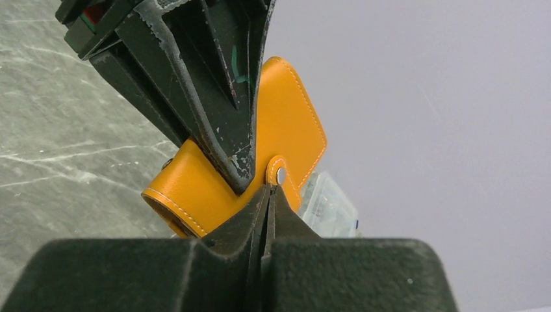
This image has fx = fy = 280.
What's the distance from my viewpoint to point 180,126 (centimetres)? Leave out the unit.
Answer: 12.2
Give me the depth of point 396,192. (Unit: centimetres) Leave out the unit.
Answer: 65.3
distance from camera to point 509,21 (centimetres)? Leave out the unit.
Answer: 45.9
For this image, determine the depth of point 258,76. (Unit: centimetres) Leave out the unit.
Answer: 13.3
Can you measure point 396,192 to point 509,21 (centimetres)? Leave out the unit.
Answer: 38.0
